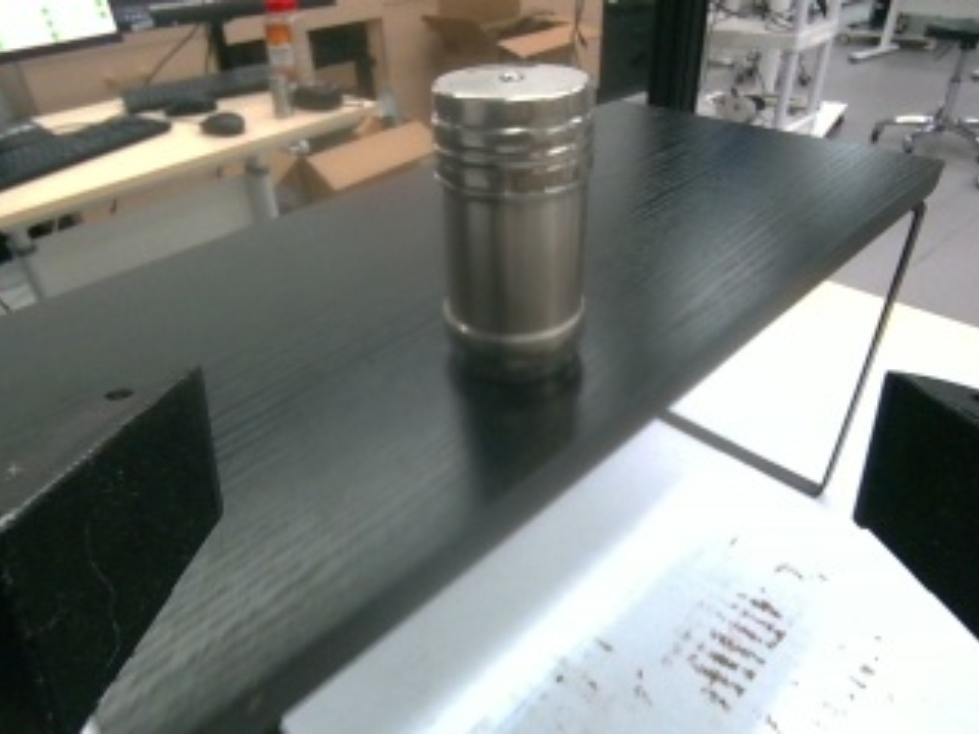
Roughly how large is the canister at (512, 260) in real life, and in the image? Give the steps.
True span ≈ 8.1 cm
Edge pixels: (512, 65), (512, 374)
Span in pixels = 374 - 65 = 309 px
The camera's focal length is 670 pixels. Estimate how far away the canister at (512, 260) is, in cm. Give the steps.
Distance from the camera = focal length * true span / span in pixels = 670 * 8.1 / 309 = 17.6 cm
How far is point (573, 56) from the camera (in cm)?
269.9
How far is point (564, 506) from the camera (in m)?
0.441
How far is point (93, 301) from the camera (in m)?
0.251
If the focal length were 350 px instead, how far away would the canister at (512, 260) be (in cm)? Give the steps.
Distance from the camera = focal length * true span / span in pixels = 350 * 8.1 / 309 = 9.2 cm
